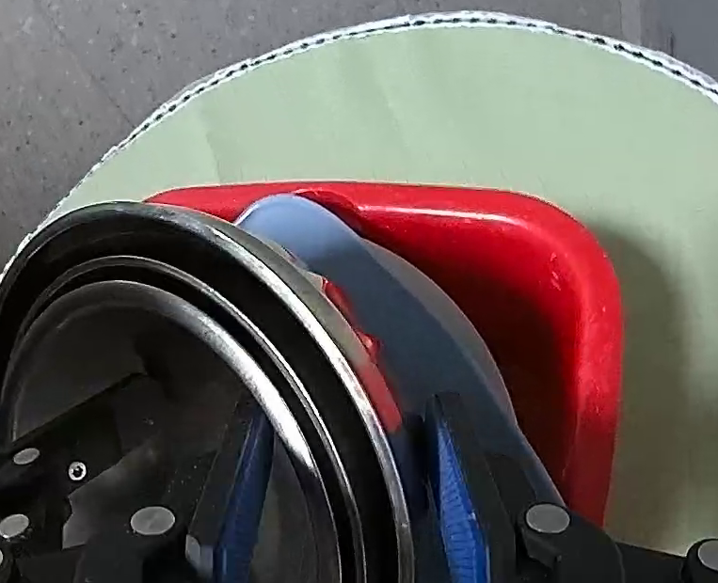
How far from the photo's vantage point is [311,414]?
106mm

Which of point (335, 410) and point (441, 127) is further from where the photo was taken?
point (441, 127)

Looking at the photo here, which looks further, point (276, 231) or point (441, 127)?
point (441, 127)

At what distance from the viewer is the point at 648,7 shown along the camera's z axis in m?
1.143

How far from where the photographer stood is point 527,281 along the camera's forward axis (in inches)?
7.27

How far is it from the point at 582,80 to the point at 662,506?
8.91 inches

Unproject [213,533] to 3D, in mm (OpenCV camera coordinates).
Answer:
(-21, 36, 78)

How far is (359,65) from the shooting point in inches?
14.17

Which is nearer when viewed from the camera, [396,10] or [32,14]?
[32,14]

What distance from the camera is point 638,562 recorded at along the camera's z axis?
0.073 meters

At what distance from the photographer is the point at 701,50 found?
3.603ft

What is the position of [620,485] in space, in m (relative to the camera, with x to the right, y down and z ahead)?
(0.098, 0.074, 0.194)

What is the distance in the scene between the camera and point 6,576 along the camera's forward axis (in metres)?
0.064

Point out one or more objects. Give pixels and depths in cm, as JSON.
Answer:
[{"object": "red basin", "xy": [573, 301], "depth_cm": 16.4}]

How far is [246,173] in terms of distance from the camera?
0.360m

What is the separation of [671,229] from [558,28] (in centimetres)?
15.9

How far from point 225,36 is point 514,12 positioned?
2.060 feet

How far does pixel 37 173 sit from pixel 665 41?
1503 mm
